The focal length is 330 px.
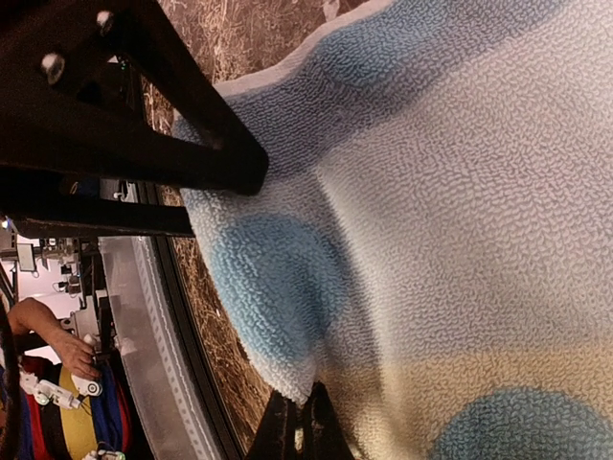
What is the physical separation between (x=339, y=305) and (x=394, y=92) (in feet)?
0.20

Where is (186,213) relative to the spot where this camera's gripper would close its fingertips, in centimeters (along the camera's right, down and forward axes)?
(-3.8, -5.8, 1.3)

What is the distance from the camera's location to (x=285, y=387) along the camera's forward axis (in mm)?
80

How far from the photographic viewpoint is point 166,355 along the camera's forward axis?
0.29 metres

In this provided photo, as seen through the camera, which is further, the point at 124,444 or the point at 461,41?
the point at 124,444

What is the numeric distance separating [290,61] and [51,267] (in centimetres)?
365.1

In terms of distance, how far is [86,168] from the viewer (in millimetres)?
62

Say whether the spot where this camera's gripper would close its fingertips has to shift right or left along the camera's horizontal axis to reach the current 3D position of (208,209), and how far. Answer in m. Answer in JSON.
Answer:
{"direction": "left", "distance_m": 0.026}

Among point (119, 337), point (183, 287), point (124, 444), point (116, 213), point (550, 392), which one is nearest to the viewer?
point (550, 392)

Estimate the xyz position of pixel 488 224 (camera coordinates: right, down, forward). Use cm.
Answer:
(4.1, -0.1, 6.2)

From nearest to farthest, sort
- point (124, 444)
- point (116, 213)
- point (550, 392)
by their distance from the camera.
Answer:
point (550, 392) → point (116, 213) → point (124, 444)

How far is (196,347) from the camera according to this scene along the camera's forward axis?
8.95 inches

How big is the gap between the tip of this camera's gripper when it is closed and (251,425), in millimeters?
108

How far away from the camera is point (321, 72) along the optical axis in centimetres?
8.8

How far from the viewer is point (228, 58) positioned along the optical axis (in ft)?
0.55

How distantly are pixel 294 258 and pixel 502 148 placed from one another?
0.196 feet

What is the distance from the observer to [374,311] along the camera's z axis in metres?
0.09

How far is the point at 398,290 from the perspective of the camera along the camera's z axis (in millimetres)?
81

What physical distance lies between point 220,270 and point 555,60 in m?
0.10

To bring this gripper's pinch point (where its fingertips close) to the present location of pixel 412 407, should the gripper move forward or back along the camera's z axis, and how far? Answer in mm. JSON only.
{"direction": "back", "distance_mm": 17}

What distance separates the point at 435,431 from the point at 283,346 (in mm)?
48

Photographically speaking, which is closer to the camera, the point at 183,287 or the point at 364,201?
the point at 364,201

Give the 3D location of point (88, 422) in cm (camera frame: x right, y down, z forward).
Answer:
(-60.7, 55.5, 70.8)

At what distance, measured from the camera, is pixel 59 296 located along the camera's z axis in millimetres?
2768

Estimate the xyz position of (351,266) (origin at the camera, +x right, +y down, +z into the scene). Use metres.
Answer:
(0.015, 0.010, 0.092)

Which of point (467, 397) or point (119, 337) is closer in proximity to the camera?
point (467, 397)

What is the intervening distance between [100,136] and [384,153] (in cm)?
7.0
